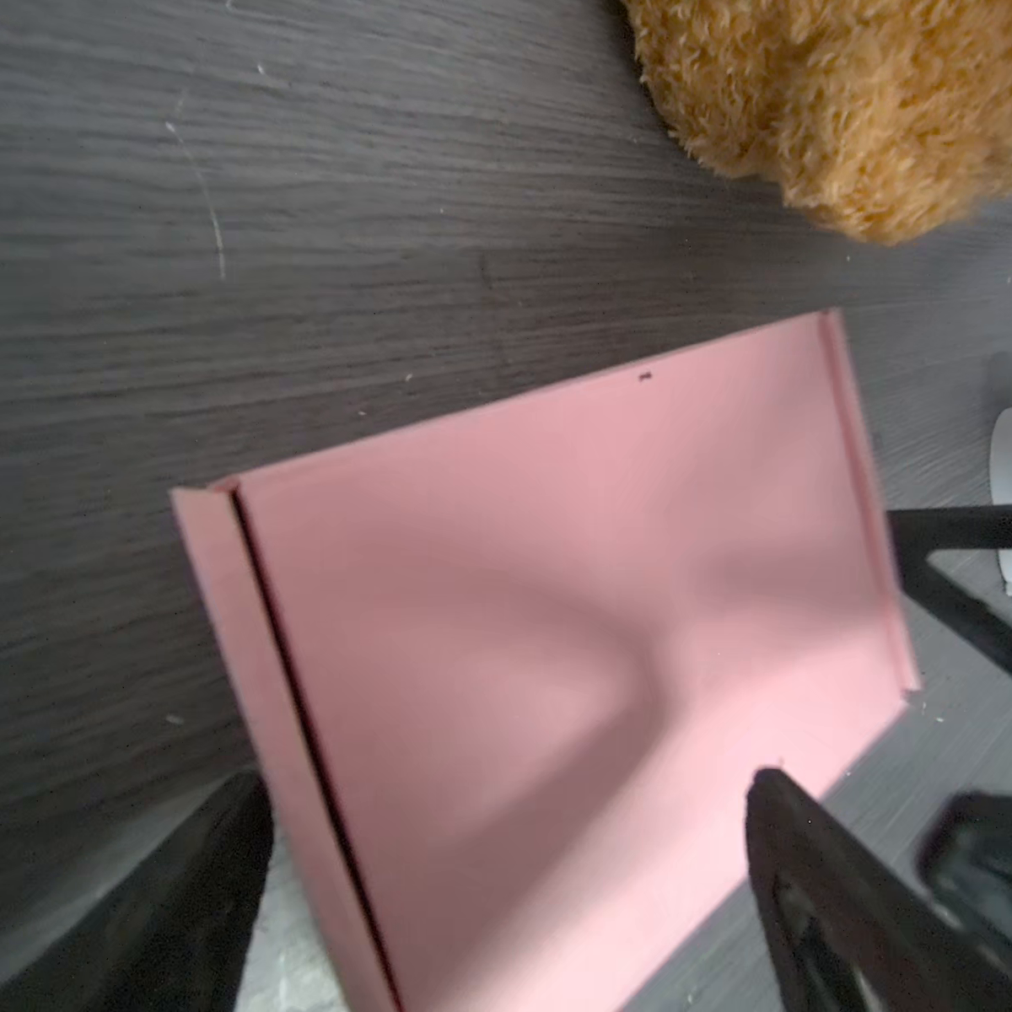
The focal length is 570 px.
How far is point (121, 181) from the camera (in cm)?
10.6
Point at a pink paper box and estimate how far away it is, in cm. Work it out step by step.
Position in the image: (551, 605)
Edge pixels: (504, 401), (661, 963)
Apparent size = √((661 − 504)² + (963 − 401)²) = 584 px
Real size ≈ 10.1 cm
Depth = focal length × real size ÷ apparent size = 570 × 10.1 ÷ 584 = 9.9 cm
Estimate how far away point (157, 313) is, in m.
0.108
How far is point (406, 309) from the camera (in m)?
0.135
